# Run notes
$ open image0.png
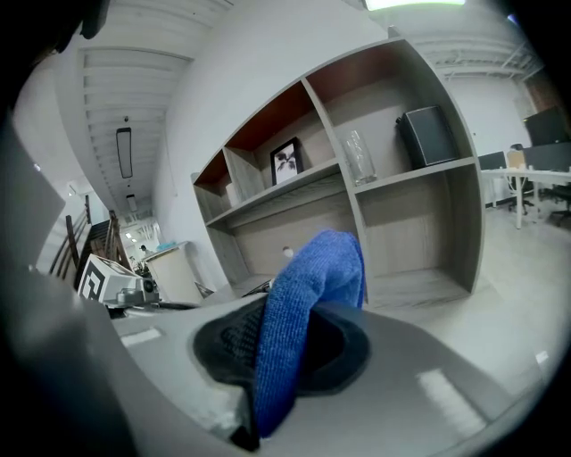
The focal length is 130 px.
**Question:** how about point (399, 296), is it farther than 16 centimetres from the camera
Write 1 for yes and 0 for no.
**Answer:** 1

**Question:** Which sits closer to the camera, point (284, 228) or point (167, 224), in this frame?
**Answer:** point (284, 228)

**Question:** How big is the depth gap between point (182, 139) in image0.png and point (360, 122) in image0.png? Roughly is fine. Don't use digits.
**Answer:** sixty-three centimetres

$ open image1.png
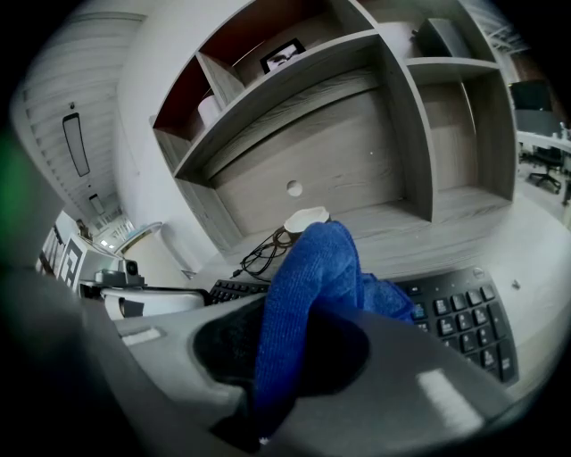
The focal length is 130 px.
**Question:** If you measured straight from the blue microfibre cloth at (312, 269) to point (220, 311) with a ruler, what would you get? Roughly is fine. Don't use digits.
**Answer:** six centimetres

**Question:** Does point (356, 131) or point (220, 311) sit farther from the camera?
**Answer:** point (356, 131)

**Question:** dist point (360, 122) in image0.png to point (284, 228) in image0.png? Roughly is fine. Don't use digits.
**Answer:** forty-three centimetres

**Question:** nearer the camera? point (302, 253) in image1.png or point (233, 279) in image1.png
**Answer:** point (302, 253) in image1.png

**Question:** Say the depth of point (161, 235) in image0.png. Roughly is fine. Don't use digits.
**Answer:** two hundred seventy-four centimetres

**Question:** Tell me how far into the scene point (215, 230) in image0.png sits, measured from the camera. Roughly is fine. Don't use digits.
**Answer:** sixty-two centimetres

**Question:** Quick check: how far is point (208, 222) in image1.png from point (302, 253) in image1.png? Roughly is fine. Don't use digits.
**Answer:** forty-seven centimetres

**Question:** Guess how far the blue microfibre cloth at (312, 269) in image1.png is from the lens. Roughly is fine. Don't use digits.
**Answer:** eight centimetres

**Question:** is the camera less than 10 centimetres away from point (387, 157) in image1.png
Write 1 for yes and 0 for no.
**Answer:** 0

